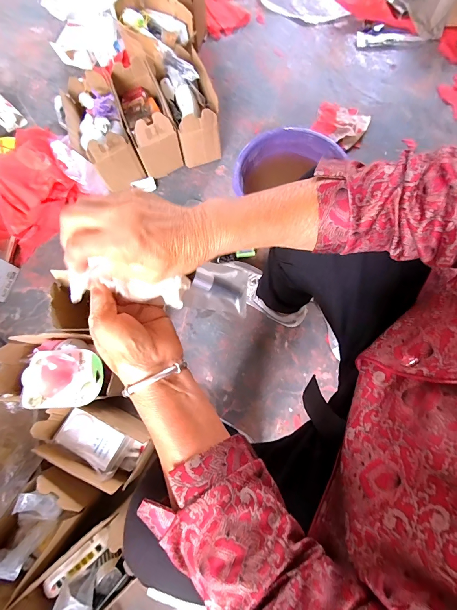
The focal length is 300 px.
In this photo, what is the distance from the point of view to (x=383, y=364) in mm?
235

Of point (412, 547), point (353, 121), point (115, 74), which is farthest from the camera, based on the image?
point (353, 121)

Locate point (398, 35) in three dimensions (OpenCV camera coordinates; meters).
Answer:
(0.547, -0.864, 0.958)

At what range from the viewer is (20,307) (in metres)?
0.790

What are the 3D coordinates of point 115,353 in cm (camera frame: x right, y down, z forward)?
(-9.2, 4.0, 24.4)

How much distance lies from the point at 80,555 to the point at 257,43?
4.654ft

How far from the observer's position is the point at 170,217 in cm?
24.7

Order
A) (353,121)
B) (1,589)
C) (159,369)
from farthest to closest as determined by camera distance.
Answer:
(353,121) > (1,589) > (159,369)

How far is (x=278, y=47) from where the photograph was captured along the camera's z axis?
0.954 m

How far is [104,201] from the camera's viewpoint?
0.776ft

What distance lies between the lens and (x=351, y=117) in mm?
899

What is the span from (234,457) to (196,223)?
199 millimetres

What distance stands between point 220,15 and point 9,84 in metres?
0.742

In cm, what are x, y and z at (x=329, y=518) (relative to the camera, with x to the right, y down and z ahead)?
(9.3, 19.5, 27.3)

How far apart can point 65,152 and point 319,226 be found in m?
0.827

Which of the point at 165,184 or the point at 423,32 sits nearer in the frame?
the point at 165,184

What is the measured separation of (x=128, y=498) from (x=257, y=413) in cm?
31.3

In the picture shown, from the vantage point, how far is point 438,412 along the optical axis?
7.21 inches

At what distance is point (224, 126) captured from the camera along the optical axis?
36.25 inches

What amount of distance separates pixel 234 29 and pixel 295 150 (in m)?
0.551

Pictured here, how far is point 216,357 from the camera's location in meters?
0.738

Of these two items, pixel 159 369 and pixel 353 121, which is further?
pixel 353 121

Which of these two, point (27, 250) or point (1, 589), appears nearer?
point (1, 589)
